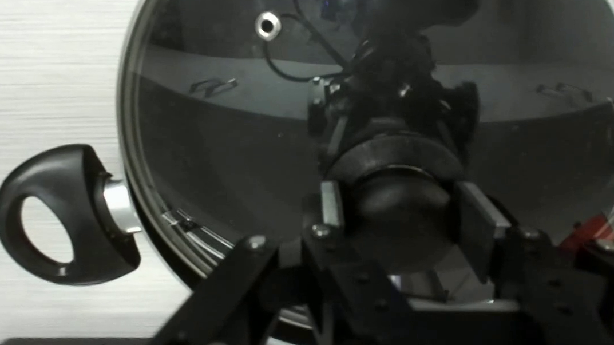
**Question:** whats closer to the camera the surface at (x=445, y=203) or the surface at (x=412, y=310)
Reply in plain English.
**Answer:** Comparing how far the surface at (x=445, y=203) and the surface at (x=412, y=310) are from the camera, the nearer is the surface at (x=412, y=310).

**Question:** Quick one: depth of the surface at (x=536, y=173), in cm? Reply in plain English.
**Answer:** The surface at (x=536, y=173) sits 19.1 cm from the camera.

**Question:** Tell me the distance from the camera to the surface at (x=87, y=241). I need it in cm. Reply in plain English.
**Answer:** The camera is separated from the surface at (x=87, y=241) by 23.2 cm.

**Question:** Find the distance between the surface at (x=292, y=52) and the camera. I need it in cm. Reply in plain English.
**Answer:** Relative to the camera, the surface at (x=292, y=52) sits at a depth of 17.2 cm.

**Question:** In this image, is the surface at (x=179, y=342) over 5.9 cm away from the camera? (Y/N)
**Answer:** Y

